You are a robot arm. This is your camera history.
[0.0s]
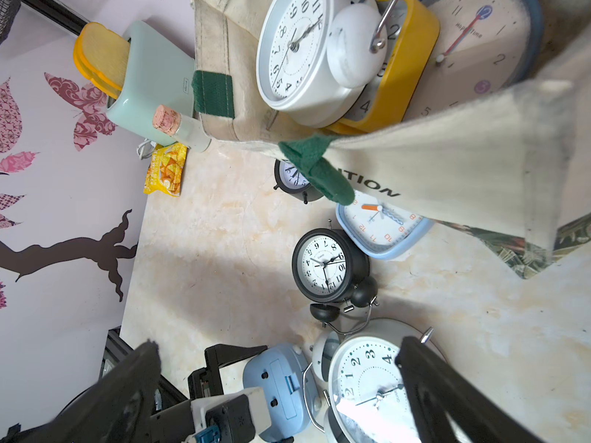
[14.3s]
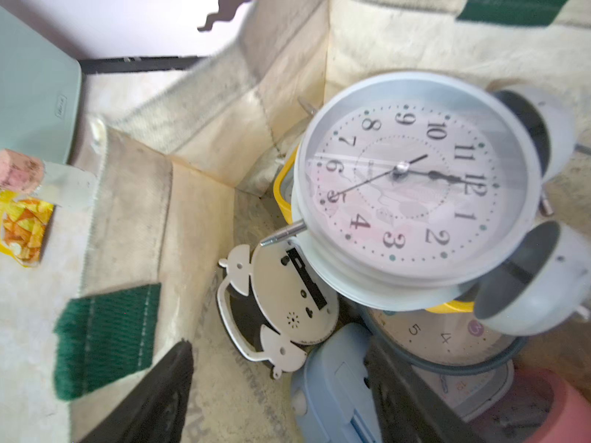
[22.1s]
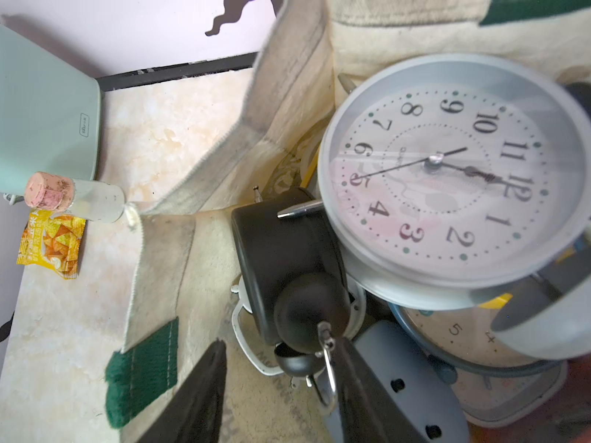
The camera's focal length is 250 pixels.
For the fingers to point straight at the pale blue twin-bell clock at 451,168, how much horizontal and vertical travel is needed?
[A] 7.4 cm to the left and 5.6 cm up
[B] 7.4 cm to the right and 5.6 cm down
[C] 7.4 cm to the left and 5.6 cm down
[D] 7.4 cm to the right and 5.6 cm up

[D] 7.4 cm to the right and 5.6 cm up

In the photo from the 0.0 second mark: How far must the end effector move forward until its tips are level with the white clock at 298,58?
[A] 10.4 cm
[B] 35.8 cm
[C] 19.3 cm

[C] 19.3 cm

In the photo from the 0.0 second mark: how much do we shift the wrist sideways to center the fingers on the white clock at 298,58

1.4 cm to the right.

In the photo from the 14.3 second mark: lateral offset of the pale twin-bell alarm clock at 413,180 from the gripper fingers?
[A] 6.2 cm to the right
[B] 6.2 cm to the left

[A] 6.2 cm to the right

